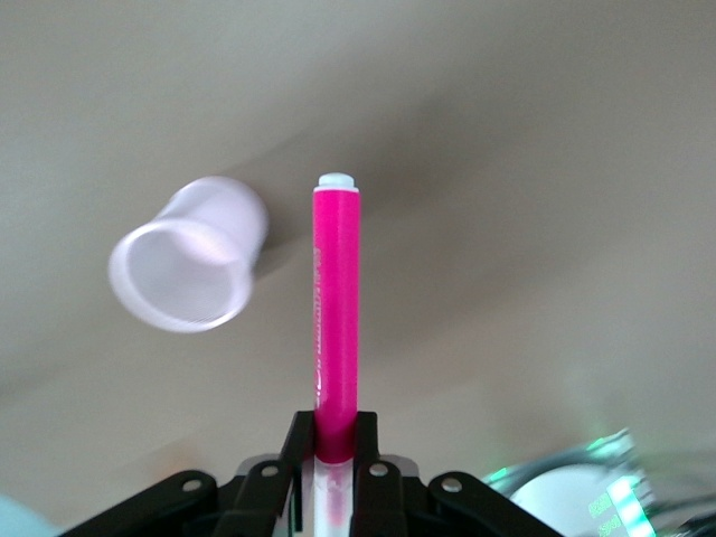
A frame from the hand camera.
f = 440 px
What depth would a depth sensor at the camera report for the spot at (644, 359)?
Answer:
The camera is 48.4 centimetres from the spot at (644, 359).
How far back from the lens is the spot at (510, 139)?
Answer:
Depth: 34.9 centimetres.
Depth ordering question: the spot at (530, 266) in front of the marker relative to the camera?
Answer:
Nope.
